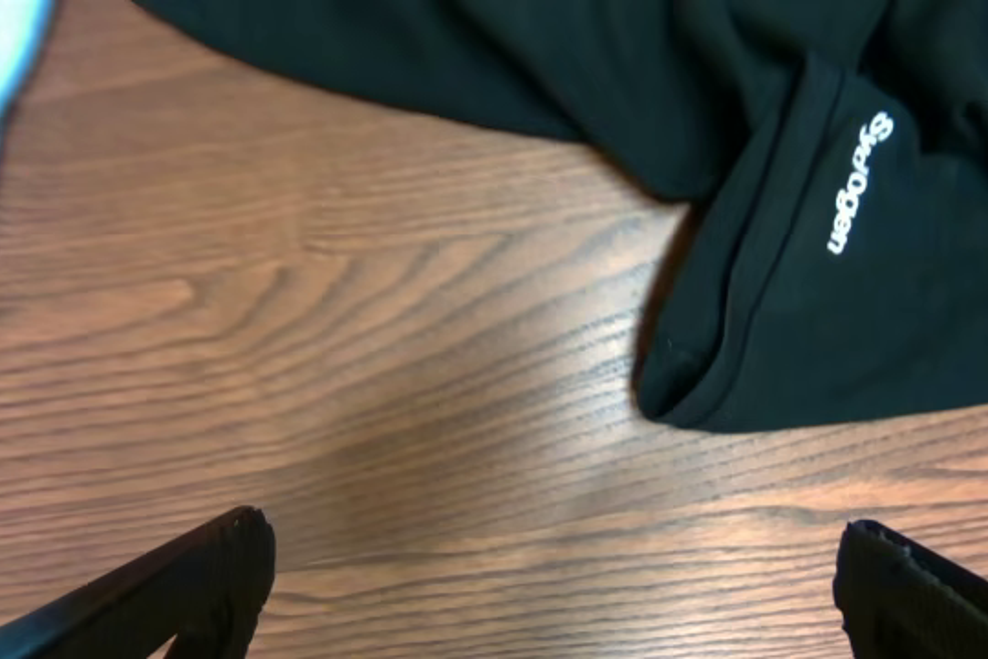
the fabric at (10, 63) forward distance from tips along the gripper's pointing direction (inches) ... 7.7
tool-frame move to the black garment at (895, 138) (inches; count left and down and forward as positive) ... (-4.7, -1.6, 5.8)
the fabric at (10, 63) side-to-side offset from the jaws (inches; use signs: + is left) ... 8.9
